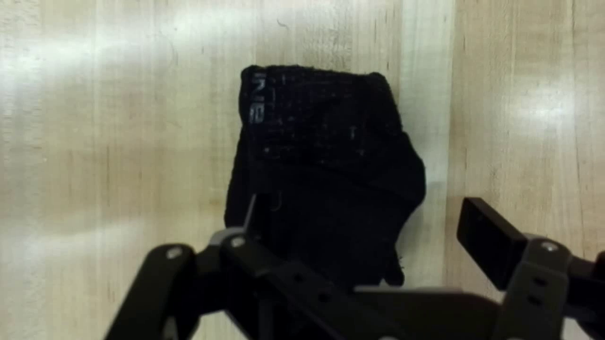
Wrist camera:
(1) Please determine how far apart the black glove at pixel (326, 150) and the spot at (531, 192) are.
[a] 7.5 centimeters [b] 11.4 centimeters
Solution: b
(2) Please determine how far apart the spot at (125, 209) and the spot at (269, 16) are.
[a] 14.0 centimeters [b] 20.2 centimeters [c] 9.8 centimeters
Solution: a
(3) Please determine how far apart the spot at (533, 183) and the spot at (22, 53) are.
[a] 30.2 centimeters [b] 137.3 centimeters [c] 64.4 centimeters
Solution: a
